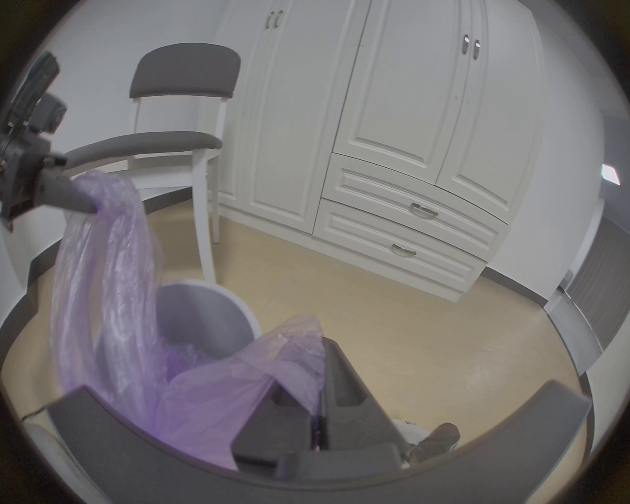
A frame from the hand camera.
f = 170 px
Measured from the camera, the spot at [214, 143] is 23.8 centimetres away.
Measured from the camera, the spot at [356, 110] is 48.1 centimetres away.
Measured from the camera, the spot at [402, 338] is 48.2 centimetres away.
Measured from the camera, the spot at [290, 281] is 61.6 centimetres away.
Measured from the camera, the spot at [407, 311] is 59.5 centimetres away.
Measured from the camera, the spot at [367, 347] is 44.0 centimetres away.
